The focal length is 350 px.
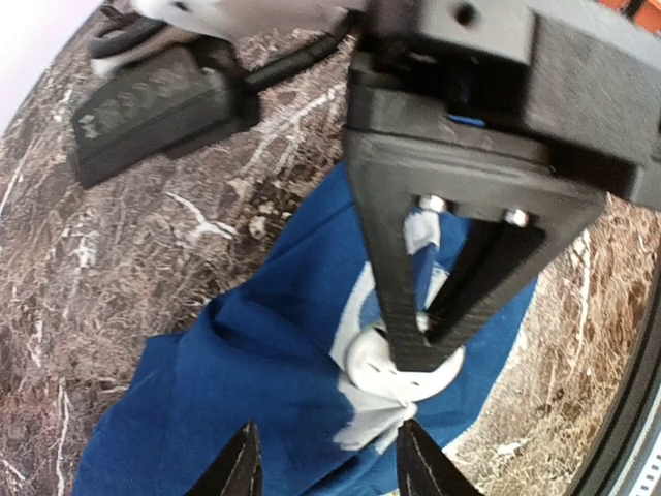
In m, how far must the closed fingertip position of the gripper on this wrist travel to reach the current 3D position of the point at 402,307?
0.043

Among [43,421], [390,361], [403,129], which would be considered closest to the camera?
[403,129]

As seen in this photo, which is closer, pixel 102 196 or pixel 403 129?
pixel 403 129

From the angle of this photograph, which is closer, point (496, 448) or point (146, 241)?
point (496, 448)

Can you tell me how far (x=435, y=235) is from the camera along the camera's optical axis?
20.5 cm

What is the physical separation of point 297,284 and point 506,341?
5.83 inches

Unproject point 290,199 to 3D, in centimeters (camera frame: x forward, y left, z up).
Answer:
(25.7, 2.3, 3.6)

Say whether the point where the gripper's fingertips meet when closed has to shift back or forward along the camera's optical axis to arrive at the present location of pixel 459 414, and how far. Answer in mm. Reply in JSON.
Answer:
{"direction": "forward", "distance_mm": 109}

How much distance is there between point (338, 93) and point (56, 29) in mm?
412

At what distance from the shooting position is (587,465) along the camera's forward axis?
201 mm

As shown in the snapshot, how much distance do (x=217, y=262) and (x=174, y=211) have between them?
5.7 centimetres

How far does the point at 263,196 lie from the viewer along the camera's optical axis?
0.259 m

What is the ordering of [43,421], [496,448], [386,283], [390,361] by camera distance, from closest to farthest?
[386,283] → [390,361] → [496,448] → [43,421]

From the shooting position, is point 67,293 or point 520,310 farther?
point 67,293

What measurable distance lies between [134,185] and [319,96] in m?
0.172

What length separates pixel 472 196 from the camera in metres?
0.070

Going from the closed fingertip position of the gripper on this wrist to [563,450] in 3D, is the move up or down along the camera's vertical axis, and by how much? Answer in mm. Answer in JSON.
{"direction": "down", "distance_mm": 107}

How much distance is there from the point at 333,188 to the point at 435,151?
0.182m

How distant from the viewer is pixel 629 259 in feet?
0.757

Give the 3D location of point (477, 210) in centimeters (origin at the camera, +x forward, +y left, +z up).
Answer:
(7.3, -3.4, 0.9)

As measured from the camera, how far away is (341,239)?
22.3 centimetres

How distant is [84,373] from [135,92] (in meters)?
0.275

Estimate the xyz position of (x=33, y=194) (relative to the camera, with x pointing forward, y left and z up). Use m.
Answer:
(0.277, 0.295, 0.056)

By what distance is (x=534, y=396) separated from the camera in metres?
0.218

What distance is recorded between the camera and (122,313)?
0.249 m

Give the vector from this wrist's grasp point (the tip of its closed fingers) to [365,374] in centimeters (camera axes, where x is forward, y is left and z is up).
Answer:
(2.5, -1.3, 1.1)

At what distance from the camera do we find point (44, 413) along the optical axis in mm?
236
